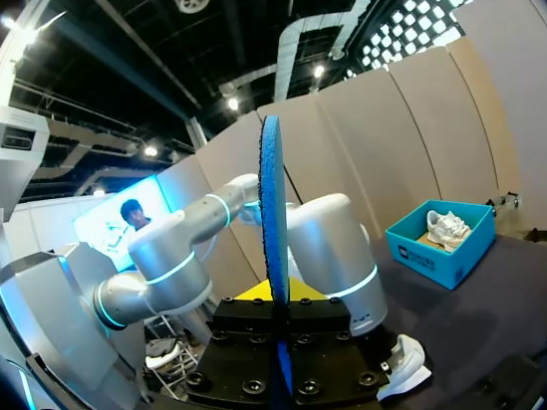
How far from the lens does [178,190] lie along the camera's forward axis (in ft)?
6.447

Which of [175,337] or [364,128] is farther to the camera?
[364,128]

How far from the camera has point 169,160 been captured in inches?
236.81

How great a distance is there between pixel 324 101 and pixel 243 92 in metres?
4.723

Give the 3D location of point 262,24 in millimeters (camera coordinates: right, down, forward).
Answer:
(-304, -4012, 3375)

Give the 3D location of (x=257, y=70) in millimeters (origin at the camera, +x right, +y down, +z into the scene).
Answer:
(-481, -3720, 4925)

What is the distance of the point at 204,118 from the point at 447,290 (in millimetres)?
6489

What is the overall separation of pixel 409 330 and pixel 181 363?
7.573ft

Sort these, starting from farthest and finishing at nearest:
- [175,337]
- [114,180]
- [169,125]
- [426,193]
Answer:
[169,125] > [114,180] > [426,193] > [175,337]

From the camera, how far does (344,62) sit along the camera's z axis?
5.008 metres

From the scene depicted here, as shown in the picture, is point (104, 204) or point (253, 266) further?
point (253, 266)

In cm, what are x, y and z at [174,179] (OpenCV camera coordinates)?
(-100.3, -25.3, 195.5)

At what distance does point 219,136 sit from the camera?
6.004 feet

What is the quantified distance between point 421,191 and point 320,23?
4.503 meters

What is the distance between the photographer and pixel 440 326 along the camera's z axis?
35.0cm

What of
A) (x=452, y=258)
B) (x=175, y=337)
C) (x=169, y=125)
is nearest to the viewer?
(x=452, y=258)

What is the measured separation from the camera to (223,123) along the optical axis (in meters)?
6.378

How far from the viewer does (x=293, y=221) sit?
0.811 feet

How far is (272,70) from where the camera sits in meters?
4.962

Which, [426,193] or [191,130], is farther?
[191,130]

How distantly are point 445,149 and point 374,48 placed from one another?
14.850 feet

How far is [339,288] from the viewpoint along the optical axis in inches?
8.83

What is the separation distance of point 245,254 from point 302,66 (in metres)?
5.920
